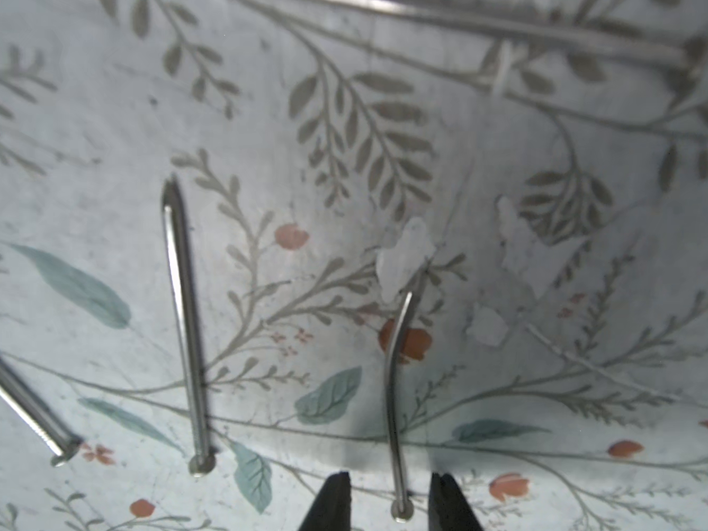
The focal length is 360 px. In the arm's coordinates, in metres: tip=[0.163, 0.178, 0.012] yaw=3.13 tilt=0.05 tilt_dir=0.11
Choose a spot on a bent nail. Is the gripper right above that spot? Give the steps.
Bent nail: pixel (392, 397)
Where the gripper would land: (397, 465)
Offset right in the picture ~ -0.002 m
Offset up in the picture ~ 0.024 m
Picture right, in the arm's axes = (cos(yaw), sin(yaw)) = (cos(3.13), sin(3.13)) = (-1.000, 0.012)
Picture up, in the arm's axes = (-sin(yaw), cos(yaw)) = (-0.012, -1.000)
Move = offset right * picture right + offset up * picture up = -0.002 * (-1.000, 0.012) + 0.024 * (-0.012, -1.000) = (0.002, -0.024) m
Target = tip + move = (0.163, 0.178) + (0.002, -0.024) = (0.165, 0.154) m
Distance to move = sqrt(0.002**2 + (-0.024)**2) = 0.024 m
Lined up (within 0.02 m)? 0.024 >= 0.02, so no
